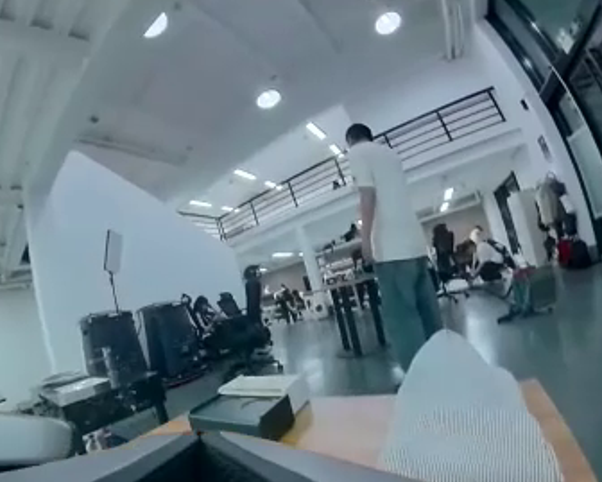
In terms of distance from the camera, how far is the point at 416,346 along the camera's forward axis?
1.572 m

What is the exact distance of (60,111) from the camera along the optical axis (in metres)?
1.318

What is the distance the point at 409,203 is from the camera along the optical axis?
1785 millimetres

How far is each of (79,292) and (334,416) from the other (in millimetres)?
2628

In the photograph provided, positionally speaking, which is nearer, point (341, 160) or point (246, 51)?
point (246, 51)

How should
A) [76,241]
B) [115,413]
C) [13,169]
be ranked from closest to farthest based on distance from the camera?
[115,413]
[13,169]
[76,241]

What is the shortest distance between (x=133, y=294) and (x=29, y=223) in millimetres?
1440

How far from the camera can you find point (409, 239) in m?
1.696

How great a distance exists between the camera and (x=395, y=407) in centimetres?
42.2

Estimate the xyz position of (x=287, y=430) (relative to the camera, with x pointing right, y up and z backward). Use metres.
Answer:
(-0.004, -0.440, -0.551)

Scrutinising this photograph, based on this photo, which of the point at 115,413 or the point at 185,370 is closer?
the point at 115,413

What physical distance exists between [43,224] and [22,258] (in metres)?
2.244

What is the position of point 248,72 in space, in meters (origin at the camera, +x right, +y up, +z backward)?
(-0.828, 3.370, -5.153)

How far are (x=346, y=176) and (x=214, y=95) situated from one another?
11.187 feet

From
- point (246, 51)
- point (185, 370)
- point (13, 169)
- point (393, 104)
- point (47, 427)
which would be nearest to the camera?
point (47, 427)

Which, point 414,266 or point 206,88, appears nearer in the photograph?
point 414,266

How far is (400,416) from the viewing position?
40.4 centimetres

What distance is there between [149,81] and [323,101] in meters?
3.836

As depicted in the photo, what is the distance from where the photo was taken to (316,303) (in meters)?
6.214

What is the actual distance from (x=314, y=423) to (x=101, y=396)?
0.849 metres

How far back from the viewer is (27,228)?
1.711m

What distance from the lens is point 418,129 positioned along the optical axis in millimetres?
5910

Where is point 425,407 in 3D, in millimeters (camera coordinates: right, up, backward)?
(222, -255, -405)
